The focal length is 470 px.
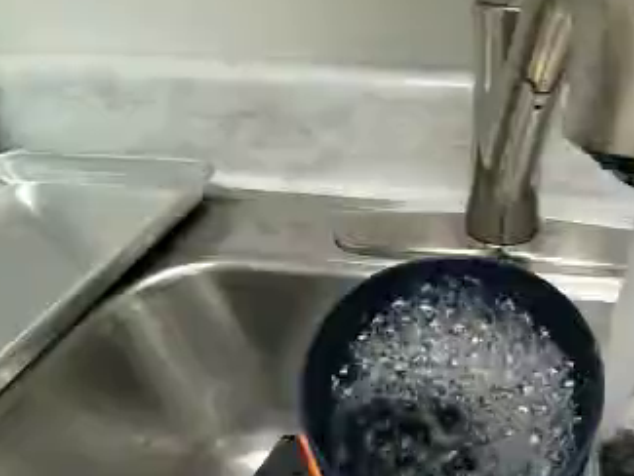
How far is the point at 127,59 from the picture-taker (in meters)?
0.497

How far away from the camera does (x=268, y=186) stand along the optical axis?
479mm

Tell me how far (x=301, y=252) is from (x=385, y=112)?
0.137m

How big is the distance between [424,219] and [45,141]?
0.387m

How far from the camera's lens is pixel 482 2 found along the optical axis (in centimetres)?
26.3

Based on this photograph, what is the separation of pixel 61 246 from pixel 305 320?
0.644 ft

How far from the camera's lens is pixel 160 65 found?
1.575 feet

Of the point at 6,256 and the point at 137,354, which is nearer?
the point at 137,354

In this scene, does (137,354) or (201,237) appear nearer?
(137,354)

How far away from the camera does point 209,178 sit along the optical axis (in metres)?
0.451

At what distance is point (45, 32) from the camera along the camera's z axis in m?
0.527

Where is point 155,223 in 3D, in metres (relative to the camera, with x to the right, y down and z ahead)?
(-0.115, -0.007, 0.402)

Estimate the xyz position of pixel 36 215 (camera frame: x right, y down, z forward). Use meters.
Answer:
(-0.237, -0.013, 0.501)

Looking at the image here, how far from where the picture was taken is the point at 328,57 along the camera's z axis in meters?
0.434

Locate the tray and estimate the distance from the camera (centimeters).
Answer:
(24, 264), 42.7 centimeters

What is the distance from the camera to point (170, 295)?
38.9cm

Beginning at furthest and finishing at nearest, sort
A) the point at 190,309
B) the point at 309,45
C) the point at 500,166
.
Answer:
1. the point at 309,45
2. the point at 190,309
3. the point at 500,166

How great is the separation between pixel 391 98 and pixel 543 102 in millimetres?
194
